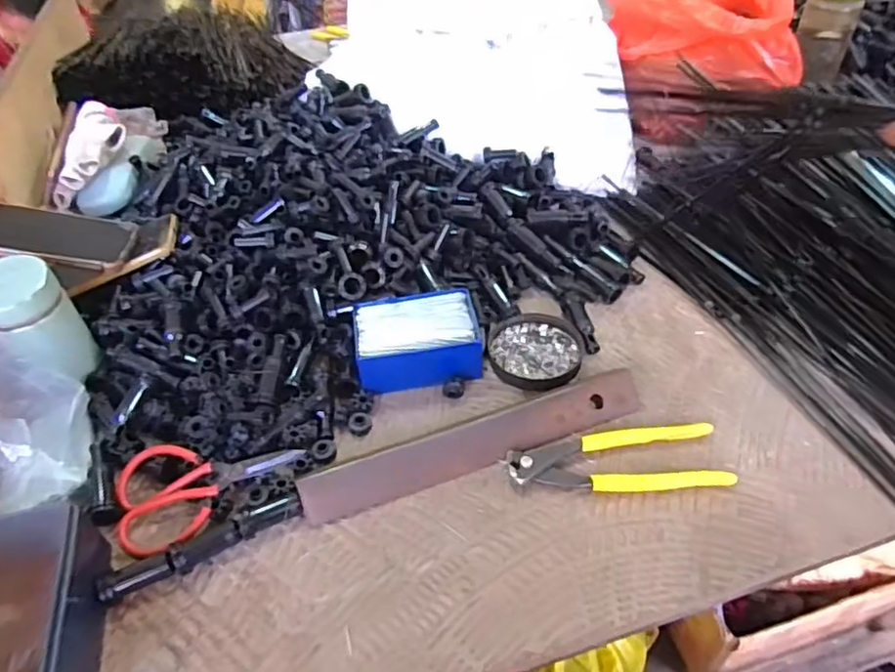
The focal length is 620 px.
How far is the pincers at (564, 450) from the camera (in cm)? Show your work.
Edge pixels: (517, 485), (718, 470)
Actual size: about 15.9 cm
Apparent size = sqrt((718 - 517)^2 + (485 - 470)^2) = 202 px
Distance from the camera = focal length * actual size / apparent size = 620 * 15.9 / 202 = 48.8 cm
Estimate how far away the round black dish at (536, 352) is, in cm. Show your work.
Edge pixels: (486, 352), (584, 352)
Actual size: about 9.2 cm
Apparent size = 584 - 486 = 98 px
Distance from the camera = focal length * actual size / apparent size = 620 * 9.2 / 98 = 58.2 cm
